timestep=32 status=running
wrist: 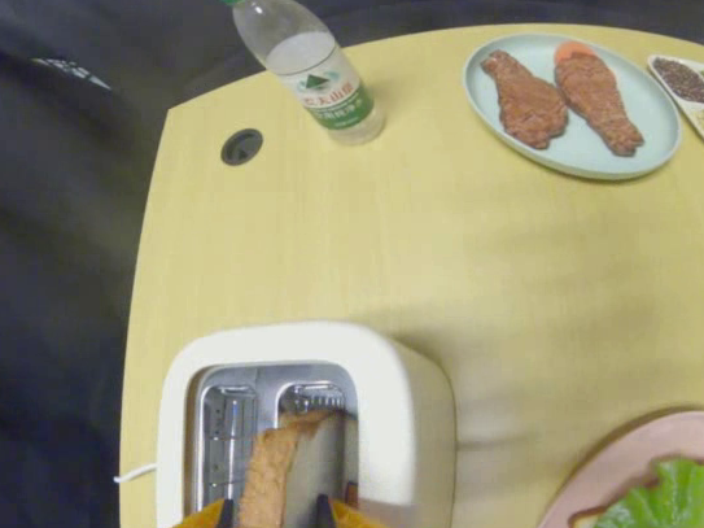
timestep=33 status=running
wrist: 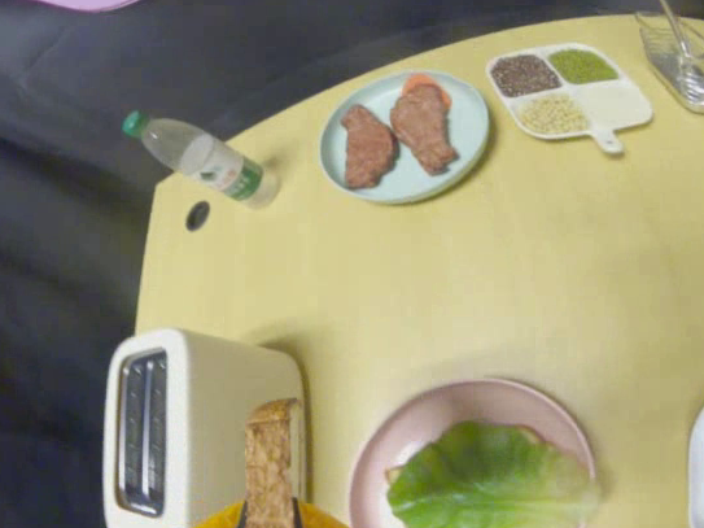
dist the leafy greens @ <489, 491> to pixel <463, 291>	19.8 cm.
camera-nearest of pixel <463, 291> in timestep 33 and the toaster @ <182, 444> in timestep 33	The toaster @ <182, 444> in timestep 33.
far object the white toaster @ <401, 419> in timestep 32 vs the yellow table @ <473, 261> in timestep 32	The yellow table.
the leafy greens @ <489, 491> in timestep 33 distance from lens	27.1 cm.
